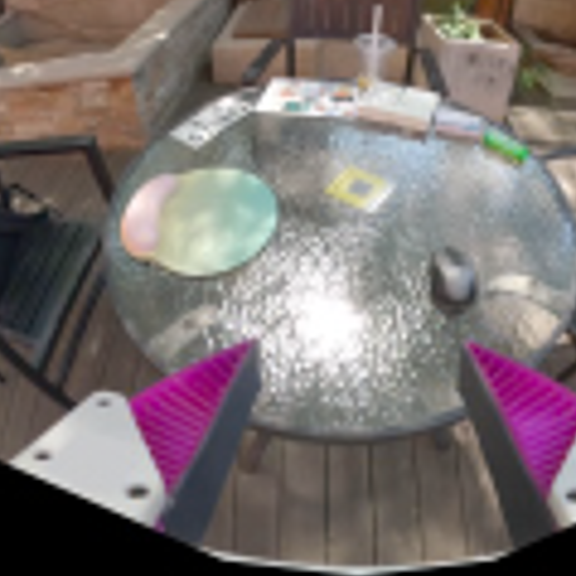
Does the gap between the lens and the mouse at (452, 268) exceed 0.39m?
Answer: yep
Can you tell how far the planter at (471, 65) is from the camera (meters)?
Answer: 1.678
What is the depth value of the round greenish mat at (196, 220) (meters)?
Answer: 0.633
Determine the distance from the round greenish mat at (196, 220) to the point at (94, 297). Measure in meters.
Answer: 0.574
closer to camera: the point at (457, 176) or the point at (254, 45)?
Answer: point at (457, 176)
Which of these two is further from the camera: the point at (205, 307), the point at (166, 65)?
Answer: point at (166, 65)
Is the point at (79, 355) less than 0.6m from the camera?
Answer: nope
